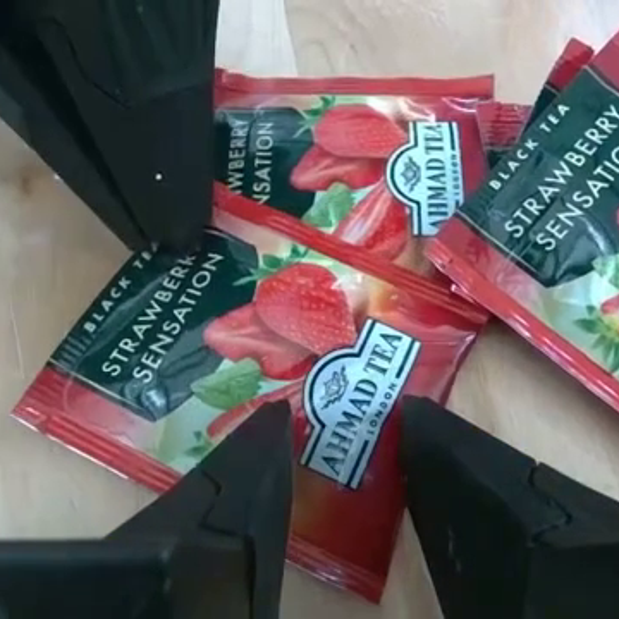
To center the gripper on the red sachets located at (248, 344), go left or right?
Left.
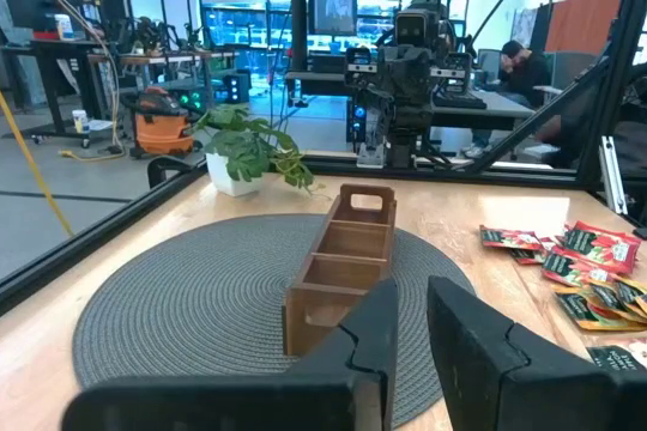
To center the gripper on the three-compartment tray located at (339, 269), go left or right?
Left.
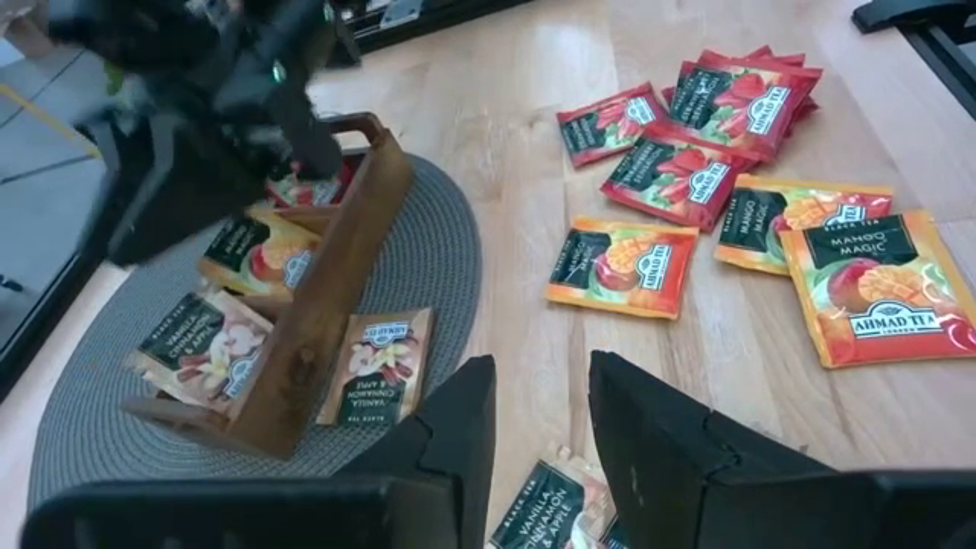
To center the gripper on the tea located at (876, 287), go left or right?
Right.
